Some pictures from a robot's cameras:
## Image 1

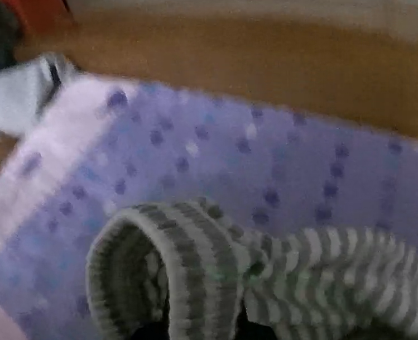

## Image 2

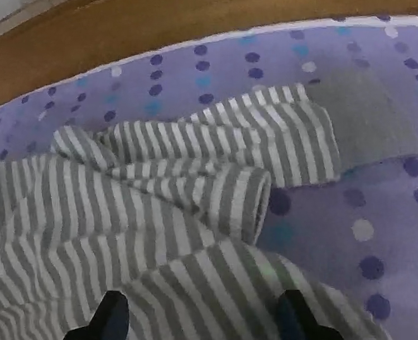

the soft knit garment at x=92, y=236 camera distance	0.163m
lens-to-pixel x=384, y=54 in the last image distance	0.230m
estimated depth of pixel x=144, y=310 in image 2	0.129m
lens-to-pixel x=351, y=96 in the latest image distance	0.213m
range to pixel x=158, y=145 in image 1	0.302m
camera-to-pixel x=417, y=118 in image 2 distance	0.188m
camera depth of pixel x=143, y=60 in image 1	0.361m
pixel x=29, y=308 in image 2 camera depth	0.159m
